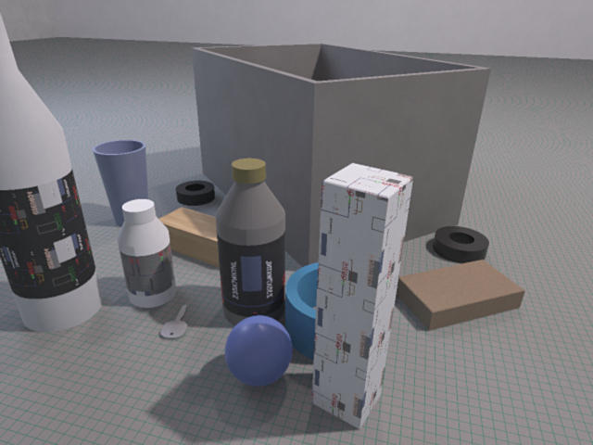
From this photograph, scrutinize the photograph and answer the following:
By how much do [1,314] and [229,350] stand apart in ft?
0.88

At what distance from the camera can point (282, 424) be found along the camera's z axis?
331 mm

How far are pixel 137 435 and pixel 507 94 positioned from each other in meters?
1.67

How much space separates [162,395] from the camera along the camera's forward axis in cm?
35.3

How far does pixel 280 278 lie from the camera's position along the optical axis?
0.42 meters

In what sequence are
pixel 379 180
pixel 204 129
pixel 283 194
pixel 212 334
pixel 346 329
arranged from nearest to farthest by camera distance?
pixel 379 180, pixel 346 329, pixel 212 334, pixel 283 194, pixel 204 129

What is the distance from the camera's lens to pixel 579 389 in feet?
1.20

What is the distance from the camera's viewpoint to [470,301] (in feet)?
1.42

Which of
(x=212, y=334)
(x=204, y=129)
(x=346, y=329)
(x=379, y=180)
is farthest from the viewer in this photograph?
(x=204, y=129)

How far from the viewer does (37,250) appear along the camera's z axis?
37.9 cm

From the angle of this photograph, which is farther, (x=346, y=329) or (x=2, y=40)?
(x=2, y=40)

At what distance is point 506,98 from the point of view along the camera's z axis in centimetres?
149.9

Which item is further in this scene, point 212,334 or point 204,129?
point 204,129

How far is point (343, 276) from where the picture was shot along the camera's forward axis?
10.97 inches

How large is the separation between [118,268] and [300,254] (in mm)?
222

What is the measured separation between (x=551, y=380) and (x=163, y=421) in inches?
12.94

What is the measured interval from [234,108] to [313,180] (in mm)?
209

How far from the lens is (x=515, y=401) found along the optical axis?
0.35m

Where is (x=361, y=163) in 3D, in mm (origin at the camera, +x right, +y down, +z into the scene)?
(75, -67, 489)

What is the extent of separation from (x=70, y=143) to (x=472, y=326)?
910mm

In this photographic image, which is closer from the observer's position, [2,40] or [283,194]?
[2,40]

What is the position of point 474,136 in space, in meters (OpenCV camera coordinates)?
(0.238, -0.114, 0.571)

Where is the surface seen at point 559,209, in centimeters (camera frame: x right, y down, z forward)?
(42.1, -2.0, 68.7)
